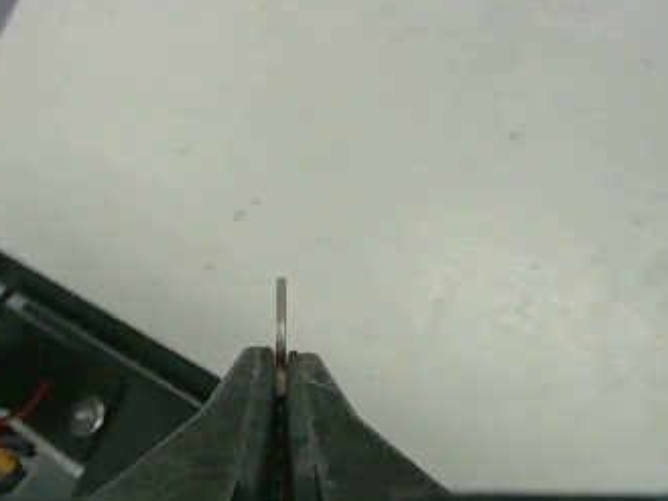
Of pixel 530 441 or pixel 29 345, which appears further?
pixel 29 345

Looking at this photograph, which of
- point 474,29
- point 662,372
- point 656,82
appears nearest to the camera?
point 662,372

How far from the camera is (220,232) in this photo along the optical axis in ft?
1.90

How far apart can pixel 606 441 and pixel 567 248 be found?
11.1cm

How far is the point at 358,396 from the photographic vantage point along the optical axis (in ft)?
1.63

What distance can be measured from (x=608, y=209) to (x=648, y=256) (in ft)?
0.12

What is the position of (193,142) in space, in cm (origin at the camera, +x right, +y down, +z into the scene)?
(-10.8, -8.3, 61.5)

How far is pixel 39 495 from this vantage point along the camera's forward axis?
0.58 meters

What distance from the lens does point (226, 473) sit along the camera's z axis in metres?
0.09

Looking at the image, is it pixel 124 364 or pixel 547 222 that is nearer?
pixel 547 222

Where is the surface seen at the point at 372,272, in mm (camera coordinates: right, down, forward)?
(24, 15, 518)

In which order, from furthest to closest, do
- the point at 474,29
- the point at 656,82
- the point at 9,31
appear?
the point at 9,31, the point at 474,29, the point at 656,82

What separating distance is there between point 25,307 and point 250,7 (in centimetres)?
30.2

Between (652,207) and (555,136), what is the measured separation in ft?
0.24

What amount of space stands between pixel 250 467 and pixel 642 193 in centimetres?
41.6

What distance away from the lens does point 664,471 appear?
0.41 meters

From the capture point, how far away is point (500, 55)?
52.4cm

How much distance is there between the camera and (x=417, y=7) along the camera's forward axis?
0.56m

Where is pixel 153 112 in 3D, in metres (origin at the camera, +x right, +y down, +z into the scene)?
(-0.146, -0.111, 0.642)

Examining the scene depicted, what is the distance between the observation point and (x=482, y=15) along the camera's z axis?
539mm

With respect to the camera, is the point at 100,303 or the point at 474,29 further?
the point at 100,303

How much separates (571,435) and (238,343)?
225mm

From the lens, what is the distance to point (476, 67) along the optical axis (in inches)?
20.83
